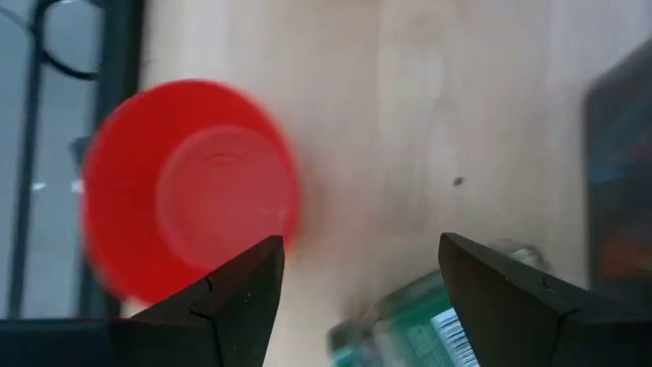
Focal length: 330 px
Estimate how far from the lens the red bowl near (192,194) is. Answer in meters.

Maybe 0.209 m.

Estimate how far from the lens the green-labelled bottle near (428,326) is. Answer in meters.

Maybe 0.150 m.

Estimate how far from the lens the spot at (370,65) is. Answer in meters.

Maybe 0.195 m.

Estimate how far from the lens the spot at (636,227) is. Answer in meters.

Maybe 0.168 m.

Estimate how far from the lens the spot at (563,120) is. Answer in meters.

Maybe 0.176 m.

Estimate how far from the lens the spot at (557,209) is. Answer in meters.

Maybe 0.174 m.

